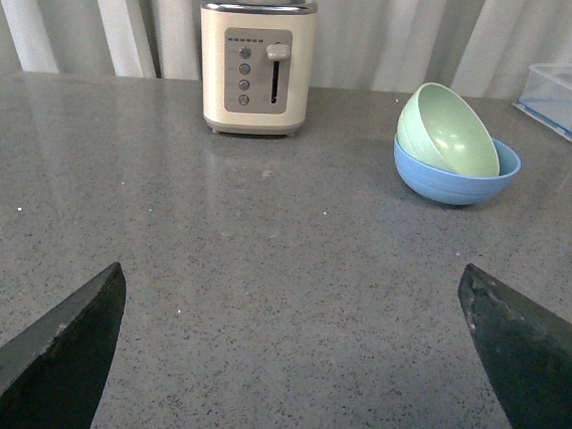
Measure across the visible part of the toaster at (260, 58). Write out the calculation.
True span ~ 14.2 cm
Endpoints: (202, 56), (310, 61)
Span in pixels = sqrt((310 - 202)**2 + (61 - 56)**2) = 108 px
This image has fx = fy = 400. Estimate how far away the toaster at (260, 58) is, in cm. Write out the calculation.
Distance = focal length * true span / span in pixels = 400 * 14.2 / 108 = 52.6 cm
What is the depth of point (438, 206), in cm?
45.0
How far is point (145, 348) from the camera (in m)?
0.283
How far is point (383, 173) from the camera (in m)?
0.512
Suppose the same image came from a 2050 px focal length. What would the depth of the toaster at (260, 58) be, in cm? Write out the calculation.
Distance = focal length * true span / span in pixels = 2050 * 14.2 / 108 = 269.5 cm
